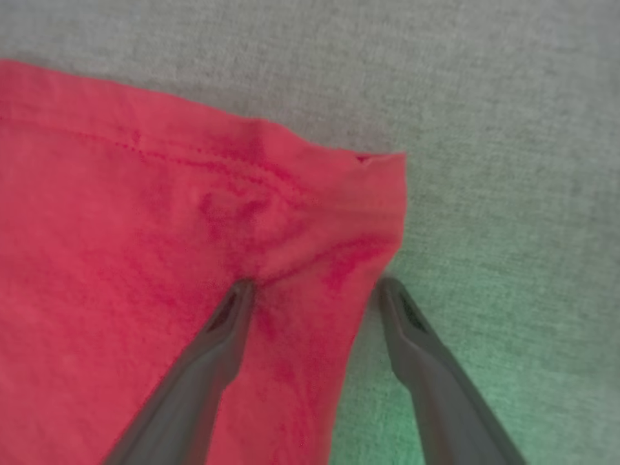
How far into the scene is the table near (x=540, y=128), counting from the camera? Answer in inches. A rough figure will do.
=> around 4 in
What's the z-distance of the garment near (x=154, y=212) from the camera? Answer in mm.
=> around 110 mm
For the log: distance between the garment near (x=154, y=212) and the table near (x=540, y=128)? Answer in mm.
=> around 129 mm
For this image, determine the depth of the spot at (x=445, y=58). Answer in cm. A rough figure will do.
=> around 10 cm
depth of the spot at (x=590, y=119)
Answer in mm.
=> around 96 mm
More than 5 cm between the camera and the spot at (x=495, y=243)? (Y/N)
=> Y
